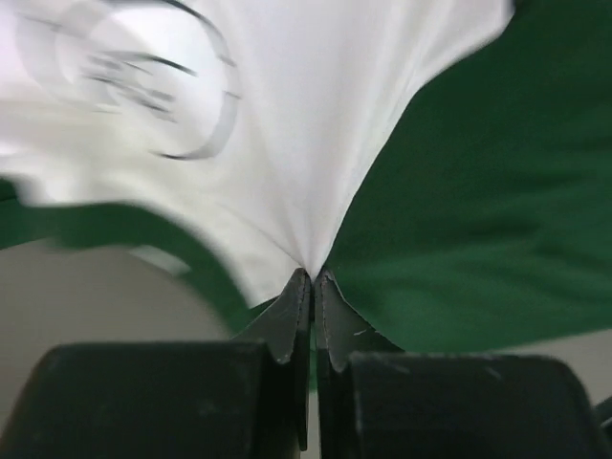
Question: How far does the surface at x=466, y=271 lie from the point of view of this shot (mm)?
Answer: 234 mm

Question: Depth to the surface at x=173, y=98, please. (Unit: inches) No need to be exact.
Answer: 8 in

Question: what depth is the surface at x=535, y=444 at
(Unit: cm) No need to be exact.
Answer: 3 cm

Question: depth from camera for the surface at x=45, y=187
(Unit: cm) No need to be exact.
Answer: 21 cm

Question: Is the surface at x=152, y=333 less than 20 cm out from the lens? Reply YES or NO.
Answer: NO

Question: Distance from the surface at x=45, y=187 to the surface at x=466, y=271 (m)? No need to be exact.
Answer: 0.26 m

